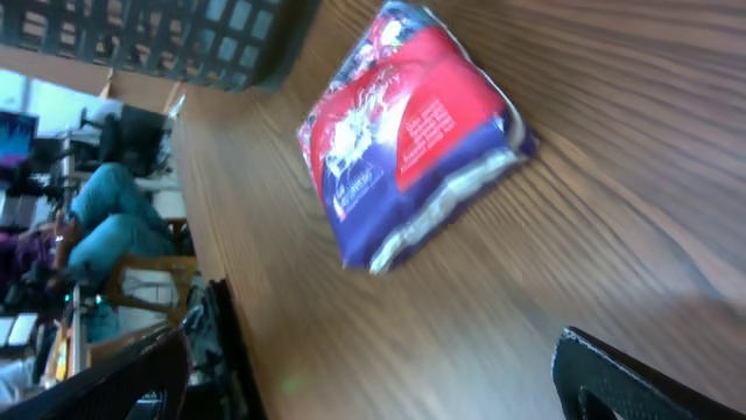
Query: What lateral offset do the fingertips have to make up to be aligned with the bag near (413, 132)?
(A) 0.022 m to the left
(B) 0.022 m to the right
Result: (B)
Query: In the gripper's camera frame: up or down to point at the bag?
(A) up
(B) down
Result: (A)
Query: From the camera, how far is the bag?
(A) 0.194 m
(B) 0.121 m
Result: (A)
